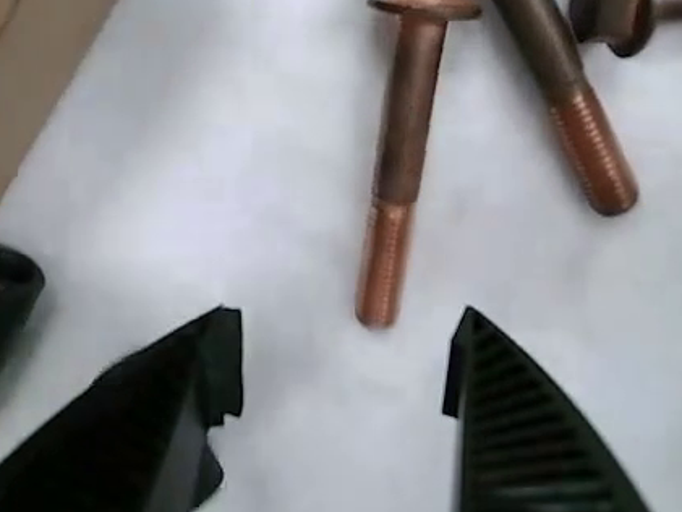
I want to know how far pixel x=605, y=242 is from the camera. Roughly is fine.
16 centimetres
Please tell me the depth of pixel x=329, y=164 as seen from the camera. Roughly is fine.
16 centimetres
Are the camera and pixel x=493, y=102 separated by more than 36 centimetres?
no
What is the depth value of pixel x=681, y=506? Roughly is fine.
18 centimetres
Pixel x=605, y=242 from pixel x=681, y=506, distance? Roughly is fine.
7 centimetres
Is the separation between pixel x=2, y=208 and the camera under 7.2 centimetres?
no
